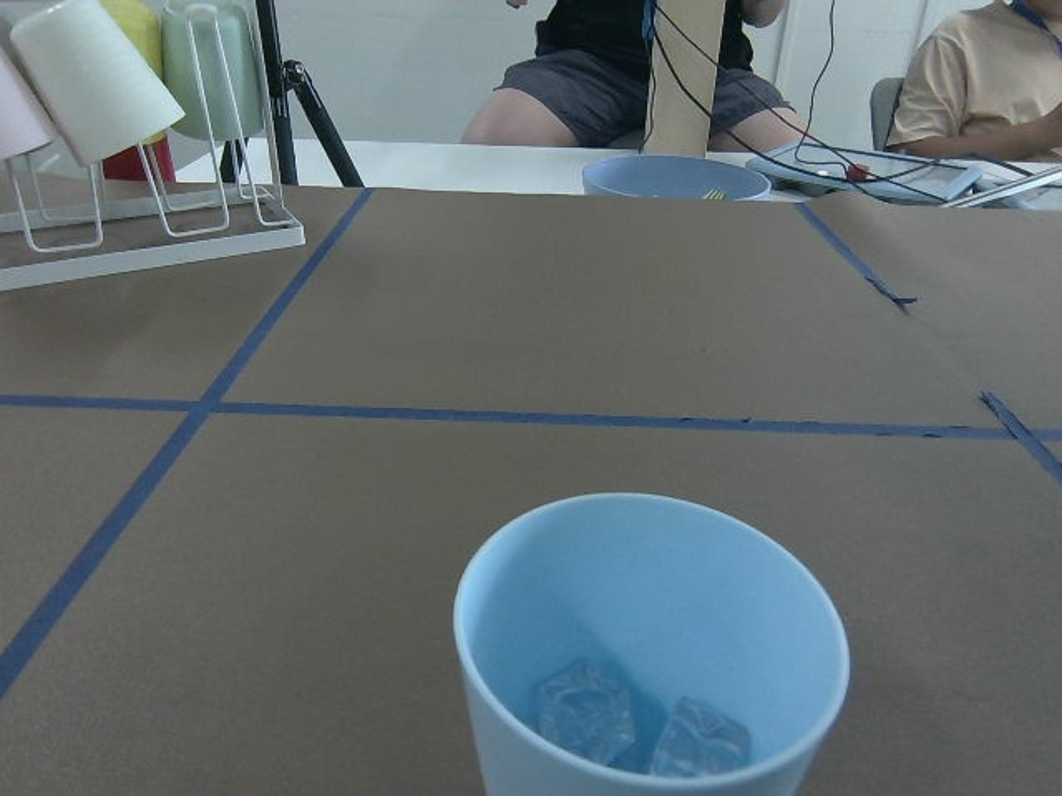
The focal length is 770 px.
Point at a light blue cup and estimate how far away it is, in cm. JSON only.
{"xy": [628, 174], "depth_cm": 86.1}
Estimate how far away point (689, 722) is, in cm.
18.8
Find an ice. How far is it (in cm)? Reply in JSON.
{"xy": [584, 708], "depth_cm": 19.4}
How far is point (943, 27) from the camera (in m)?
1.578
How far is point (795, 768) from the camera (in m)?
0.131
